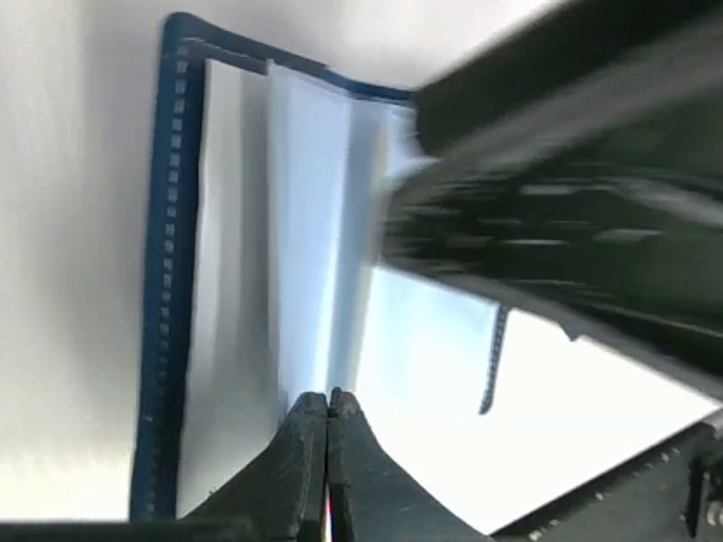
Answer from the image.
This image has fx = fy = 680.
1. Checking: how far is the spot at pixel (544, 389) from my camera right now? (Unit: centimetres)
Close to 27.1 centimetres.
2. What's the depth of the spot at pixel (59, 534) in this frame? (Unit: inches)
Looks like 1.3 inches.
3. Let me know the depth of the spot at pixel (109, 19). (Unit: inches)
5.7 inches or so.
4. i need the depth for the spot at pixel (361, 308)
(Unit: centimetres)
Close to 15.6 centimetres.
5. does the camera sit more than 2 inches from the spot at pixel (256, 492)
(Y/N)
Y
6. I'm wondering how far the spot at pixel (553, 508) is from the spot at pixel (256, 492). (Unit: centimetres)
About 24.2 centimetres.
